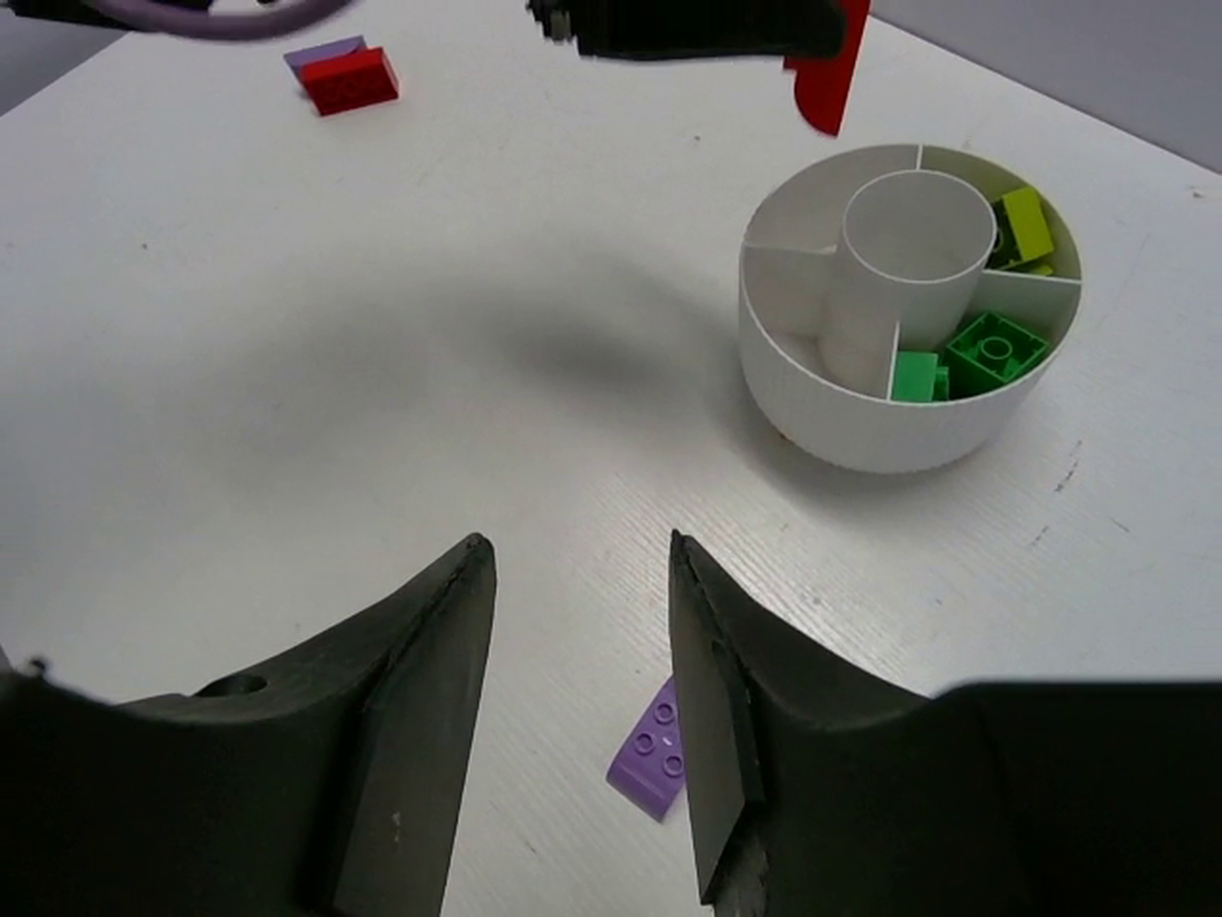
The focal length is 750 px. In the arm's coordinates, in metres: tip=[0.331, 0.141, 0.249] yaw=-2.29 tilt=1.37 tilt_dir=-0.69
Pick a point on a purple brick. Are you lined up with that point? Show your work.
Purple brick: pixel (646, 768)
Where the gripper would land, going straight down: (656, 725)
Gap right in the image ~ -0.005 m
Gap up in the image ~ -0.018 m
Image right, in the arm's axes = (cos(yaw), sin(yaw)) = (cos(-2.29), sin(-2.29)) = (-0.659, -0.752)
Image up, in the arm's axes = (-sin(yaw), cos(yaw)) = (0.752, -0.659)
Move = gap right * image right + gap up * image up = -0.005 * (-0.659, -0.752) + (-0.018) * (0.752, -0.659) = (-0.010, 0.016) m
Target = tip + move = (0.331, 0.141) + (-0.010, 0.016) = (0.321, 0.157) m
Distance to move = sqrt((-0.010)**2 + 0.016**2) = 0.019 m
Lined up (within 0.02 m)? 0.019 < 0.02, so yes
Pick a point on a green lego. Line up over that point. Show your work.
Green lego: pixel (995, 352)
Where the gripper would land, going straight down: (656, 725)
Gap right in the image ~ 0.164 m
Gap up in the image ~ 0.156 m
Image right, in the arm's axes = (cos(yaw), sin(yaw)) = (cos(-2.29), sin(-2.29)) = (-0.659, -0.752)
Image up, in the arm's axes = (-sin(yaw), cos(yaw)) = (0.752, -0.659)
Move = gap right * image right + gap up * image up = 0.164 * (-0.659, -0.752) + 0.156 * (0.752, -0.659) = (0.009, -0.226) m
Target = tip + move = (0.331, 0.141) + (0.009, -0.226) = (0.340, -0.085) m
Distance to move = sqrt(0.009**2 + (-0.226)**2) = 0.226 m
Lined up already (within 0.02 m)? 0.226 >= 0.02, so no
